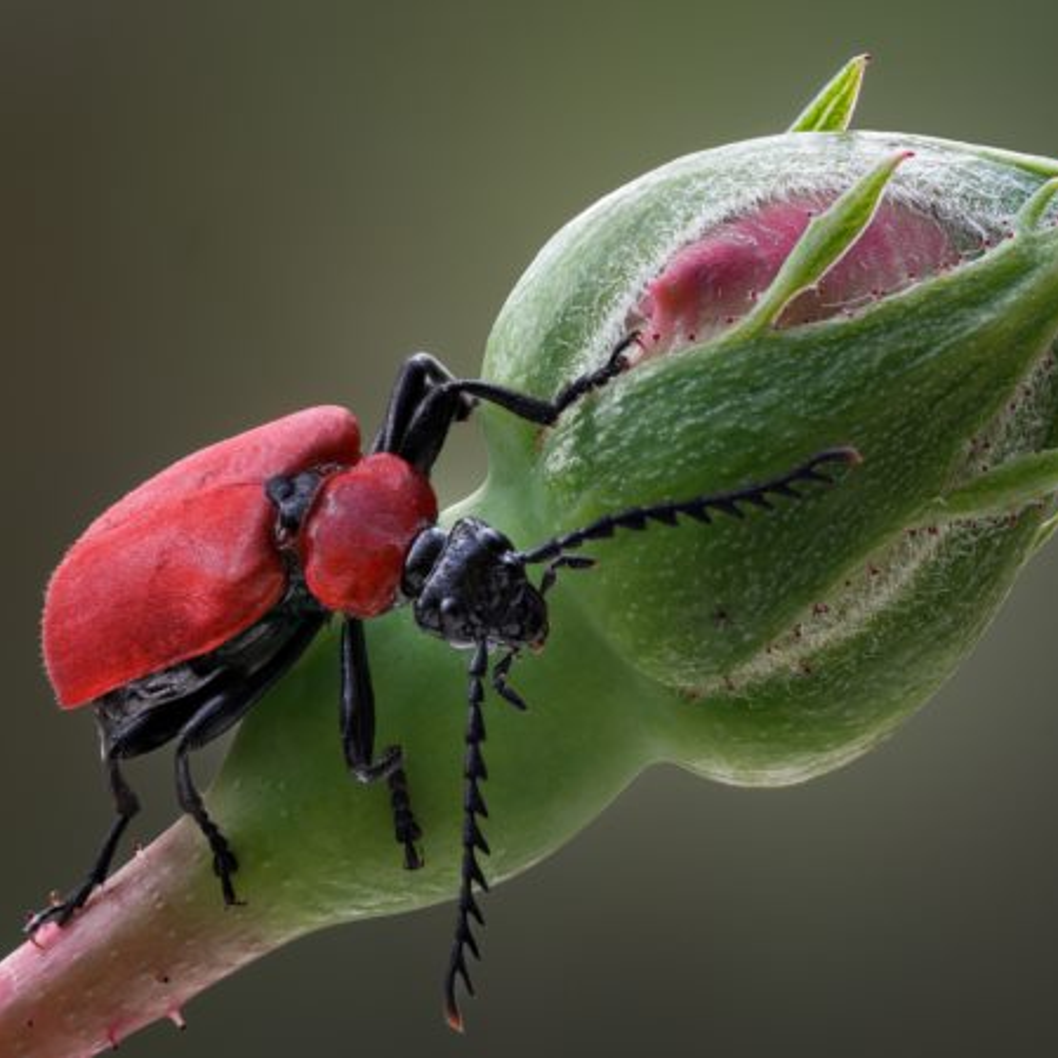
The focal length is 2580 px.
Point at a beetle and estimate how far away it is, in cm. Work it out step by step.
Location: (302, 566)
Edges: (62, 701), (854, 453)
Apparent size = √((854 − 62)² + (701 − 453)²) = 830 px
Real size ≈ 2.2 cm
Depth = focal length × real size / apparent size = 2580 × 2.2 / 830 = 6.8 cm
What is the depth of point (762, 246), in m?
0.060
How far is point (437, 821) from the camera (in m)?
0.061
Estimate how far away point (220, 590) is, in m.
0.068
